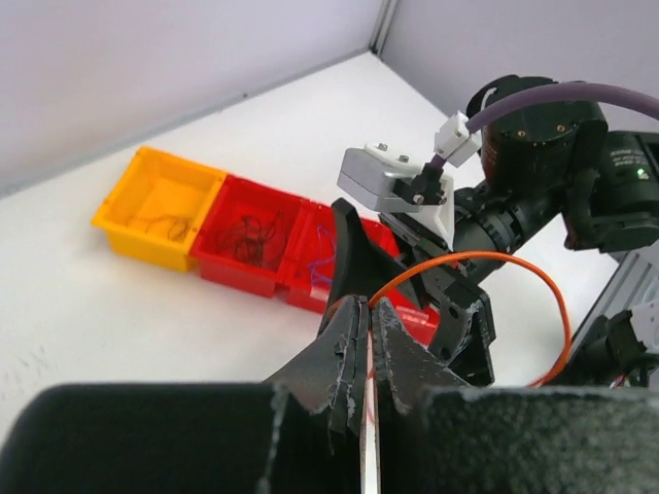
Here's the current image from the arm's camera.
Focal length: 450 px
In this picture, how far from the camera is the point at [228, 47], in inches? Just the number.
29.5
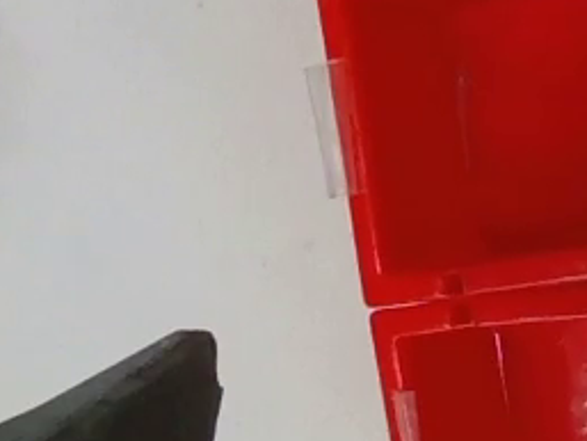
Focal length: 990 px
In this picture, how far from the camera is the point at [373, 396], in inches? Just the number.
17.0
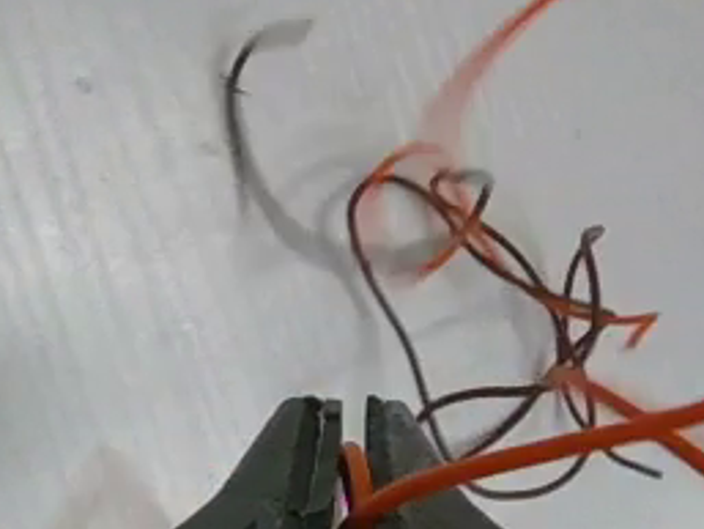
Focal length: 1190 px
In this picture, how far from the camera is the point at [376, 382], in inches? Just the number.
9.7
